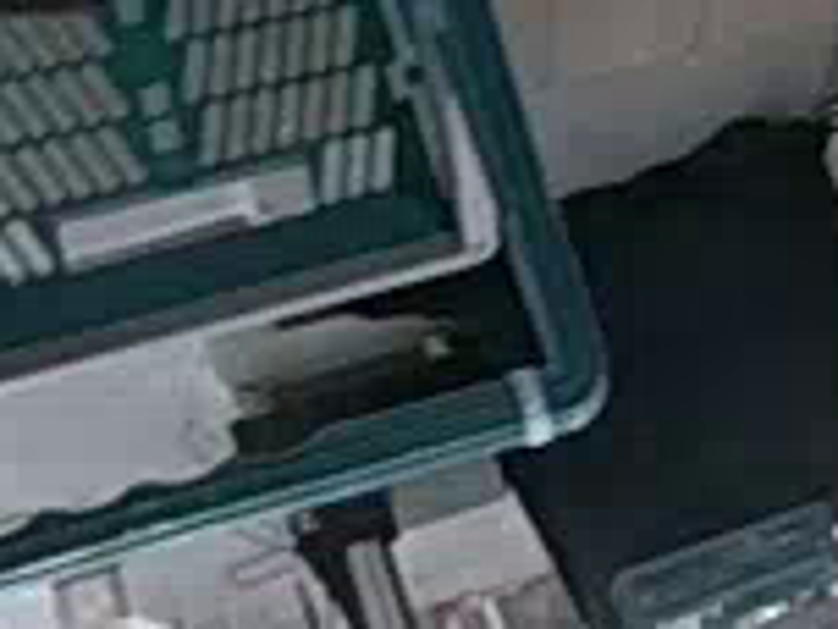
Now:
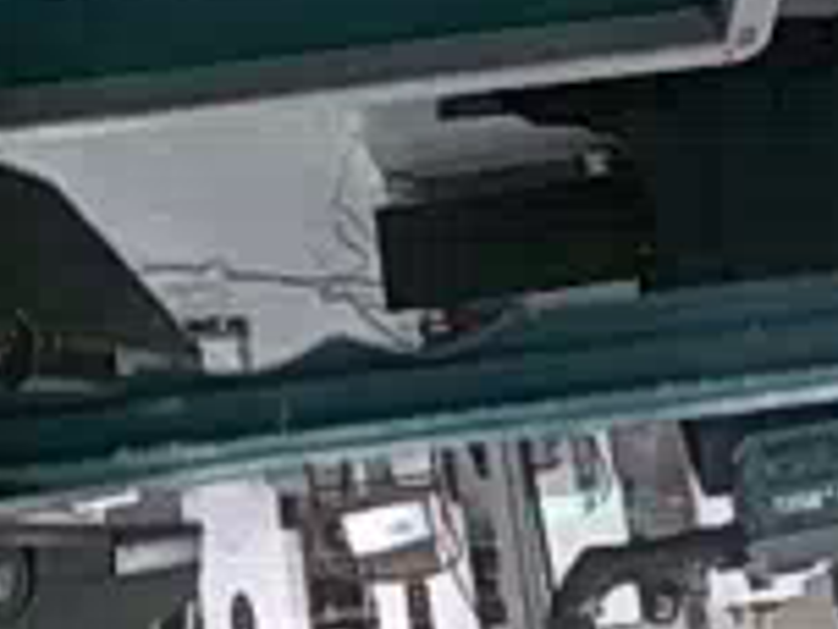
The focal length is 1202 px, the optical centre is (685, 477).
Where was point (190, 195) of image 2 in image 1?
[44, 443]
